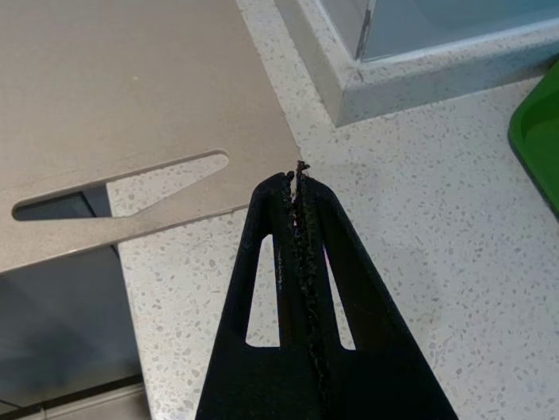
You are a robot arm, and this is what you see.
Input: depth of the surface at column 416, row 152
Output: 36.1 centimeters
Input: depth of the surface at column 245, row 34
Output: 39.6 centimeters
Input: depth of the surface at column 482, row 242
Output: 33.4 centimeters
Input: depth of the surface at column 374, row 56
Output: 33.7 centimeters
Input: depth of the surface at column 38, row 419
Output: 100.4 centimeters
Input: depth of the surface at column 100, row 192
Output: 34.4 centimeters
